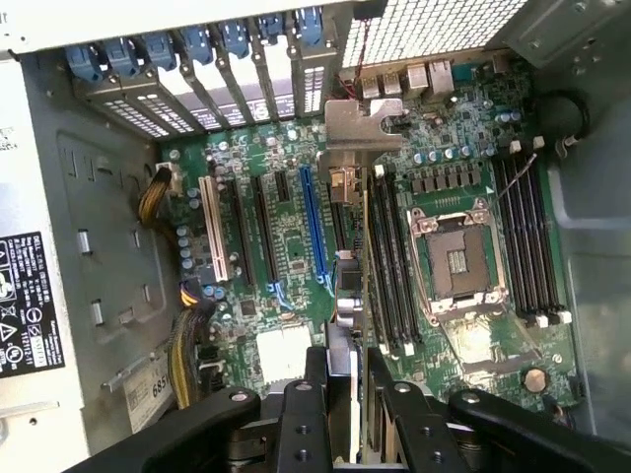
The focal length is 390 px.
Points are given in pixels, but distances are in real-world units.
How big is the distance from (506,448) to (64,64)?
0.855 feet

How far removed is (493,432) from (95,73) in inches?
9.36

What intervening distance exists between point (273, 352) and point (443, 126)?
239 mm

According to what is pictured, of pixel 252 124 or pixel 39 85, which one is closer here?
pixel 39 85

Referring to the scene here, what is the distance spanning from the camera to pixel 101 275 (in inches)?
8.48

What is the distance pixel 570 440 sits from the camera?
0.268ft

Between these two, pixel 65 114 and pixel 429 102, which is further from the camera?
pixel 429 102

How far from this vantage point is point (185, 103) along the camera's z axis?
257mm

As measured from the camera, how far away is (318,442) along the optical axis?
7.9 centimetres

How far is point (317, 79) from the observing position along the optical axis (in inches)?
9.83

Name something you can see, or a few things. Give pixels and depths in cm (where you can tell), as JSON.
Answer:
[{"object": "memory sticks", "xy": [390, 266], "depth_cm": 32.5}, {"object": "gpu", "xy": [353, 287]}]

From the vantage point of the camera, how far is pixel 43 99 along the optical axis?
189 millimetres

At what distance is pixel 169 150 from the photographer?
326mm

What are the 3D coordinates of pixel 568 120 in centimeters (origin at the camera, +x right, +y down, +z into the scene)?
(19.7, -9.3, 29.8)

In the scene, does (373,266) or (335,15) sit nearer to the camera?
(335,15)

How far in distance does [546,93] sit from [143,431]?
0.358m

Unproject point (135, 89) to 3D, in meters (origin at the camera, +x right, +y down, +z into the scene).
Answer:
(-0.101, -0.086, 0.217)

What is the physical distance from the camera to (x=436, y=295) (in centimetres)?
32.8
